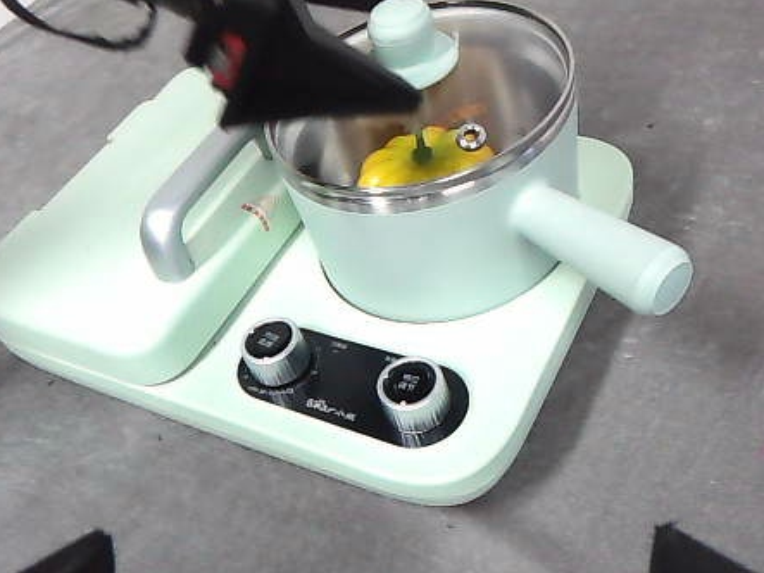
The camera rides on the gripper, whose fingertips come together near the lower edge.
Say how far the tool tip is from the pumpkin at pixel [421, 157]. Round it. -> About 32 cm.
